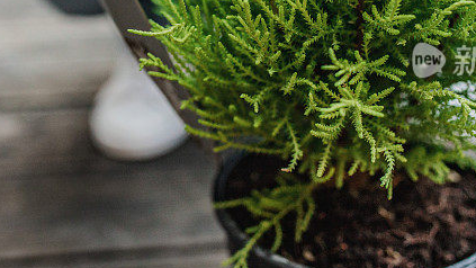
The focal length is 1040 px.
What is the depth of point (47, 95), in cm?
110.6
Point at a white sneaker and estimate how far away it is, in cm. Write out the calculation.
Location: (134, 117)
Endpoints: (110, 78), (156, 157)
Size in pixels = √((156 - 110)² + (157 - 78)²) = 91 px
Real size ≈ 8.7 cm
Depth = focal length · real size / size in pixels = 1040 · 8.7 / 91 = 99.4 cm
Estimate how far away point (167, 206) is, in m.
0.914
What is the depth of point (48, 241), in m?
0.871
